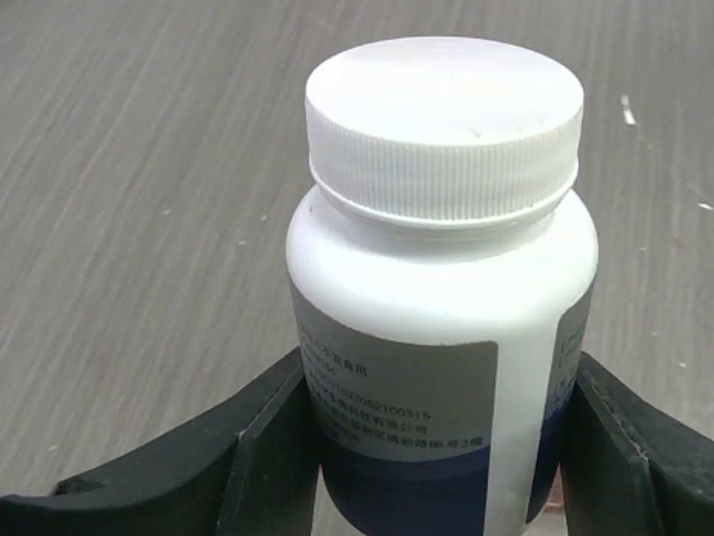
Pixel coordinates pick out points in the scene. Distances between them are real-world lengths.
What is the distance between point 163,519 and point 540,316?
5.4cm

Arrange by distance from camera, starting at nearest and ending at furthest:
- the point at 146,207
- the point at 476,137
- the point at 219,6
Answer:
the point at 476,137, the point at 146,207, the point at 219,6

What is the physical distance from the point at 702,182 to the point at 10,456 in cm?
43.9

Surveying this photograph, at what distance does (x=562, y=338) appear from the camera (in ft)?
0.320

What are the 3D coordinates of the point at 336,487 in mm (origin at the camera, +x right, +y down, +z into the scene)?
(-4, 42, 127)

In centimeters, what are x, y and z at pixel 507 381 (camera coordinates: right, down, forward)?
(2.2, 1.7, 9.7)

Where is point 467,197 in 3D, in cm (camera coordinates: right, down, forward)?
(1.4, -0.9, 8.3)

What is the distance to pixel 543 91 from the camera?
0.294 feet

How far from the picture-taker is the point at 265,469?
0.327 feet

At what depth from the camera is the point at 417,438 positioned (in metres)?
0.104

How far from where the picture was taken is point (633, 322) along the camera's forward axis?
1.204 feet

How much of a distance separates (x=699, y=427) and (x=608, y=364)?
0.058 metres

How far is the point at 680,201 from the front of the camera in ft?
1.319

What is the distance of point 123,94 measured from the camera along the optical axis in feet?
1.660

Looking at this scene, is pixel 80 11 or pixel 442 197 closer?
pixel 442 197

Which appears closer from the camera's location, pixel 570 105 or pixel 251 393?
pixel 570 105

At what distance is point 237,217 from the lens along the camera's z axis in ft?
1.442

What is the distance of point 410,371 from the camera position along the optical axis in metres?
0.095

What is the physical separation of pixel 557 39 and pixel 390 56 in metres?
0.432

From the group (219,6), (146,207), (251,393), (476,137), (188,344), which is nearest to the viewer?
(476,137)

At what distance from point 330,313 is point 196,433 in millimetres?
25

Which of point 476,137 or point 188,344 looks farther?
point 188,344

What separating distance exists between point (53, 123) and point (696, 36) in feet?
1.544
